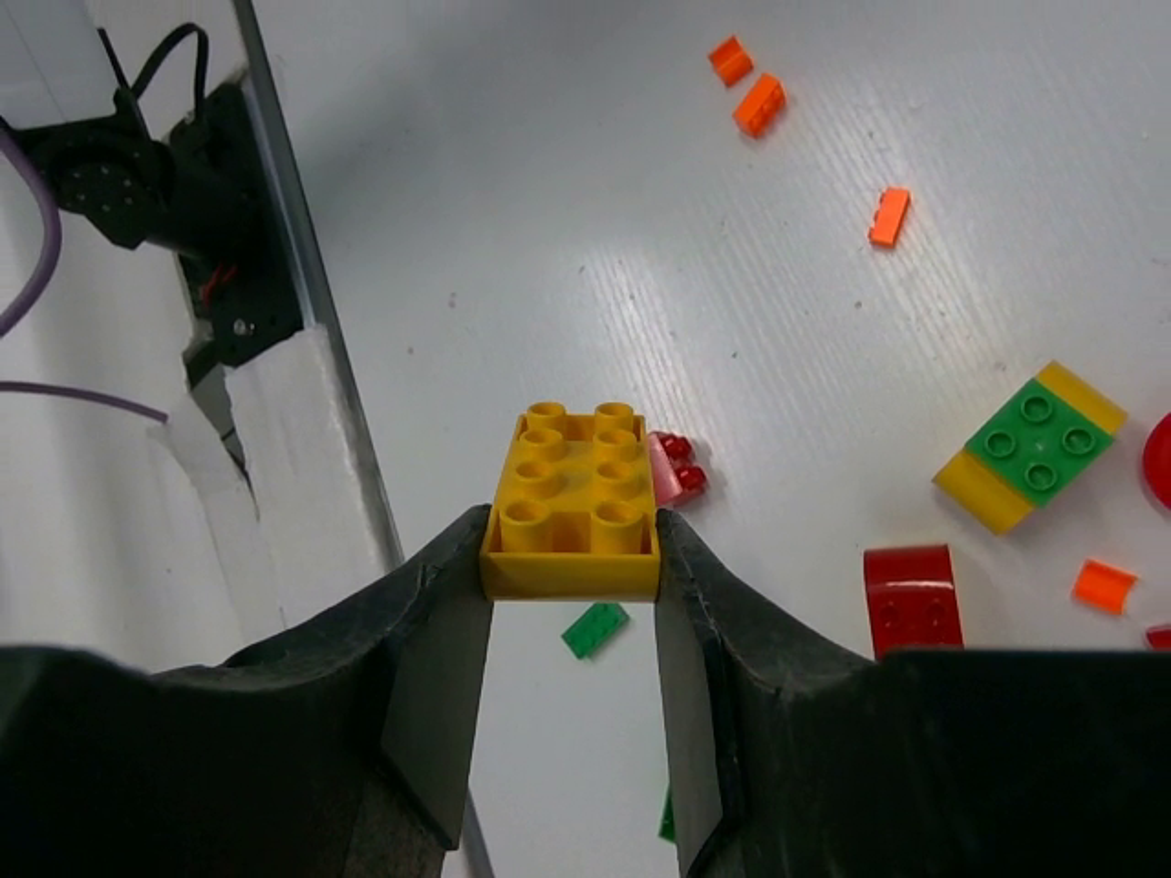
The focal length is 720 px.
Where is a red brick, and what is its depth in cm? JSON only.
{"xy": [912, 595], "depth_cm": 26.9}
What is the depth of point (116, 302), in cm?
56.8
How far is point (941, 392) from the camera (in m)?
0.303
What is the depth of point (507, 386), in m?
0.396
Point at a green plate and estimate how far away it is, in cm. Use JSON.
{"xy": [595, 628], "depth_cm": 35.5}
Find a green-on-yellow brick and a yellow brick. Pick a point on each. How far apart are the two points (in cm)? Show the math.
Green-on-yellow brick: pixel (1029, 445), depth ≈ 23.8 cm
Yellow brick: pixel (571, 478), depth ≈ 14.9 cm
Offset across the image ≈ 14.9 cm
Depth offset = 23.8 - 14.9 = 8.9 cm
Distance = sqrt(offset across the image^2 + depth offset^2) = sqrt(14.9^2 + 8.9^2) = 17.4 cm
